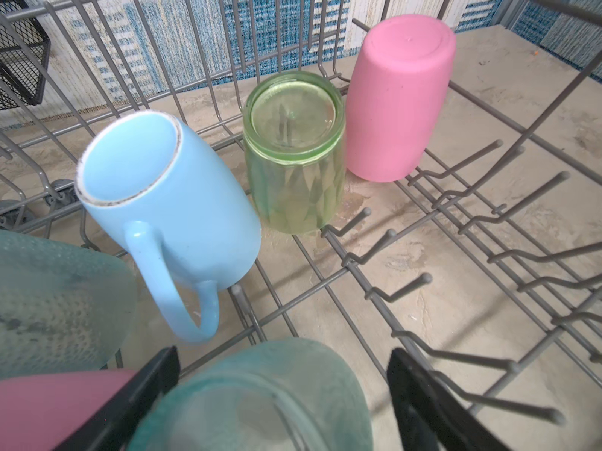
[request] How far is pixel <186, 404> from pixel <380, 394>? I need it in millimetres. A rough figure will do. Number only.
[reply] 171
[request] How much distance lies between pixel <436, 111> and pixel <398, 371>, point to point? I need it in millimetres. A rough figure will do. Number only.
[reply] 176
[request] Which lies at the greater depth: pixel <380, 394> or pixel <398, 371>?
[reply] pixel <380, 394>
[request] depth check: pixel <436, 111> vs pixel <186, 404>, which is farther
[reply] pixel <436, 111>
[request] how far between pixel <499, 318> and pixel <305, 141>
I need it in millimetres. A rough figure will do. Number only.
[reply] 225
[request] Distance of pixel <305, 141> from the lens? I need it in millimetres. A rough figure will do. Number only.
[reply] 145
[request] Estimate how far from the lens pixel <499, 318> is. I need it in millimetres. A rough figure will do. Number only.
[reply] 234
